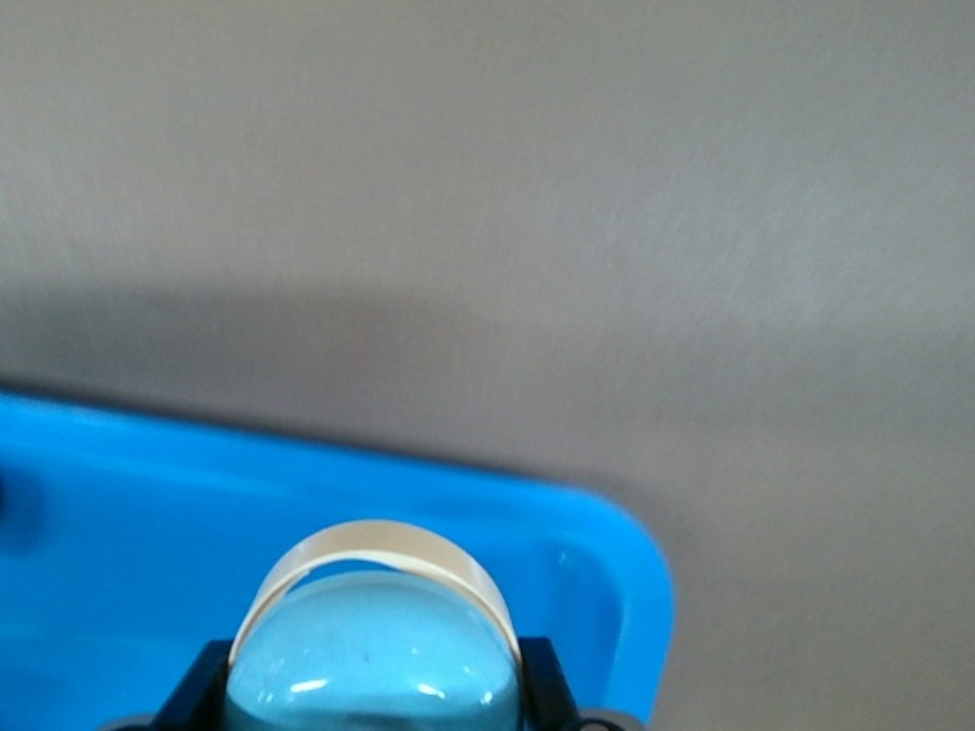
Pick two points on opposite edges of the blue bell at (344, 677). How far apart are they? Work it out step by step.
Actual size ≈ 5.5 cm
Opposite edges: (228, 677), (521, 677)
Size in pixels = 521 - 228 = 293 px
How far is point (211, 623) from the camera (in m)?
0.219
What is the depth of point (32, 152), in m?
0.196
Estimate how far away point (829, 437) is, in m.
0.204
